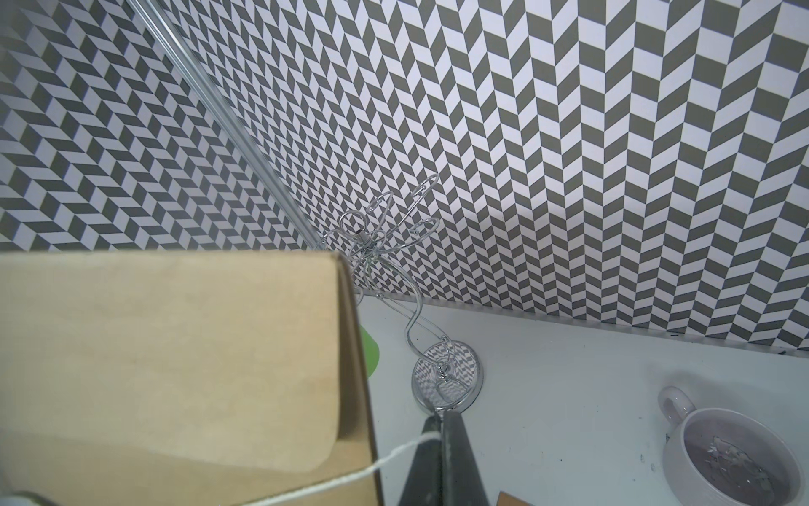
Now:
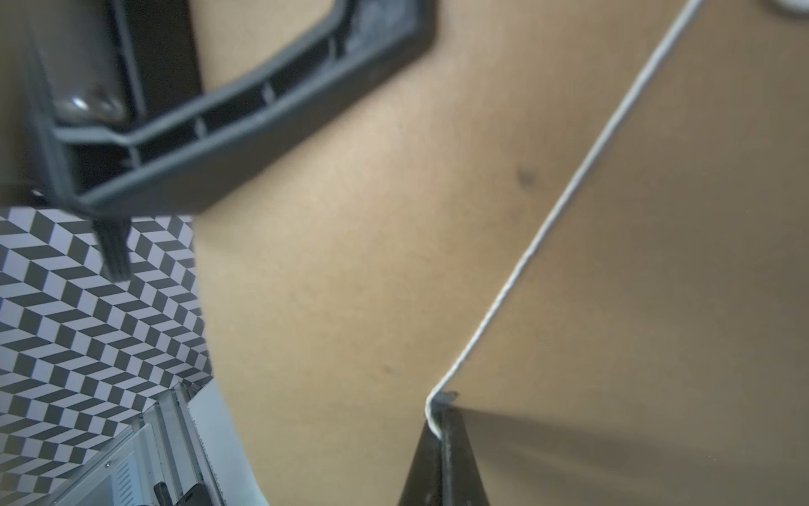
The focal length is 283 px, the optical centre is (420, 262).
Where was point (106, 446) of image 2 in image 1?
out of view
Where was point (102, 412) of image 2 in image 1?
out of view
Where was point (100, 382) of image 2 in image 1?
out of view
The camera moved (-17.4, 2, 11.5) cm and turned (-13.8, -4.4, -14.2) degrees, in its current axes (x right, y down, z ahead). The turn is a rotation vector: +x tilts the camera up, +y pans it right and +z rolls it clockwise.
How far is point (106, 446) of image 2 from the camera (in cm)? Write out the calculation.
Same point in image 1: out of view, so can't triangulate
Depth by eye ~ 48.4 cm
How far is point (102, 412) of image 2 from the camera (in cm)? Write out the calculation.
Same point in image 1: out of view, so can't triangulate
Depth by eye ~ 46.3 cm
